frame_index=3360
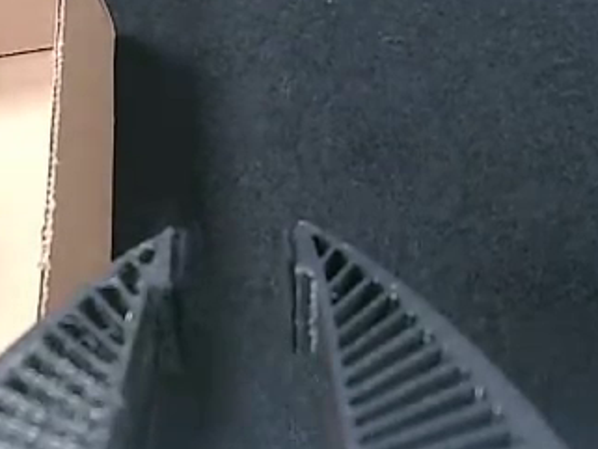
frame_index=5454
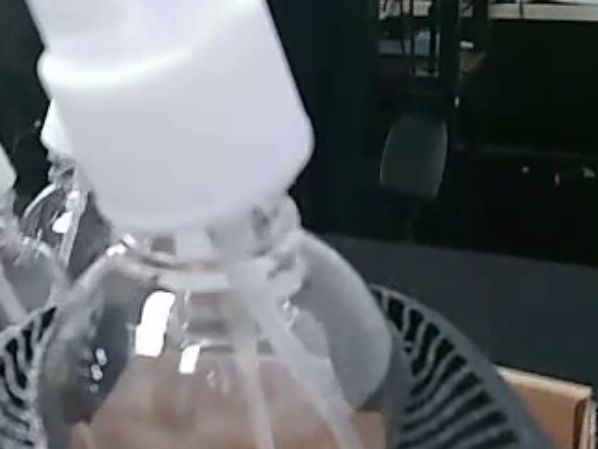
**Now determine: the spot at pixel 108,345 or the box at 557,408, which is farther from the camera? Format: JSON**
{"value": "box at 557,408"}

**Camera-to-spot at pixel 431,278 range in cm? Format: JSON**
{"value_cm": 37.4}

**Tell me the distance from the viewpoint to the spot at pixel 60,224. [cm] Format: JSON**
{"value_cm": 19.6}

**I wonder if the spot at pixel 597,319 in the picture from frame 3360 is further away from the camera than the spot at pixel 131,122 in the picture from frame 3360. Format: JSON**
{"value": false}

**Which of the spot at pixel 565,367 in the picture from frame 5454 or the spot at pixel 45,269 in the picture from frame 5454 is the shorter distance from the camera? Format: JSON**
{"value": "spot at pixel 45,269 in the picture from frame 5454"}

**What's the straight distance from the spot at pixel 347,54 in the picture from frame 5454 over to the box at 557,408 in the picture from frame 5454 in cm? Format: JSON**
{"value_cm": 56.8}

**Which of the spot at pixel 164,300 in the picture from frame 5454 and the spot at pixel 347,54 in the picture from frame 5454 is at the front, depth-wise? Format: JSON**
{"value": "spot at pixel 164,300 in the picture from frame 5454"}

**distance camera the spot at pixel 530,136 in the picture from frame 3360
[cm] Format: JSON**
{"value_cm": 24.1}

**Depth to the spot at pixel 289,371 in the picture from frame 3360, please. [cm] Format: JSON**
{"value_cm": 22.2}

